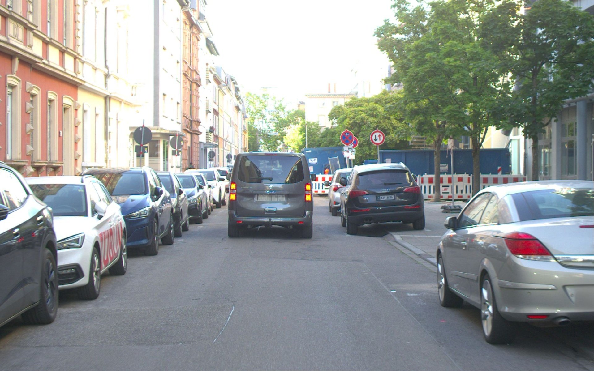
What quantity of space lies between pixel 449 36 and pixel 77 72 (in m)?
11.8

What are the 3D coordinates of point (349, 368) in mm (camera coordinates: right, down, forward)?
(420, 1438, 8216)

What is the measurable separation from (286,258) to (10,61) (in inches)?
413

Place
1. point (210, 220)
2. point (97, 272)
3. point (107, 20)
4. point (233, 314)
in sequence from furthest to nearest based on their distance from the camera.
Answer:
1. point (107, 20)
2. point (210, 220)
3. point (97, 272)
4. point (233, 314)

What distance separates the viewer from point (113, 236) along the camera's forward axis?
43.6 ft

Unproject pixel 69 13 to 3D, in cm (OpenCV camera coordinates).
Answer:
(-684, -508, 3219)

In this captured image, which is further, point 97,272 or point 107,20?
point 107,20

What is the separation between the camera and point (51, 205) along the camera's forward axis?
35.5 ft

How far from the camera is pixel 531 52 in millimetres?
25124

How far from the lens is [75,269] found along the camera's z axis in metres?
11.8

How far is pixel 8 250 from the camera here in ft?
27.7

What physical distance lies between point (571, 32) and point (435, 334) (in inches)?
584

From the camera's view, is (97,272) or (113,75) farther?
(113,75)

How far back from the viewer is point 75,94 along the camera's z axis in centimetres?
3302

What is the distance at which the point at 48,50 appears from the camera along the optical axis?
29.1 m

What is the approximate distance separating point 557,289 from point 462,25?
25261 mm

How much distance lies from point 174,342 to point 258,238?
44.2ft

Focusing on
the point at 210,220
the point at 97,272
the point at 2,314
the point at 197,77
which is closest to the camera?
the point at 2,314

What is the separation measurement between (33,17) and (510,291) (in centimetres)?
2058

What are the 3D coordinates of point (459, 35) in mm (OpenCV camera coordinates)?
(4985, -4406, 32166)

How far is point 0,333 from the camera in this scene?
327 inches

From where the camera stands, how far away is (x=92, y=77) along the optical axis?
35.6 meters
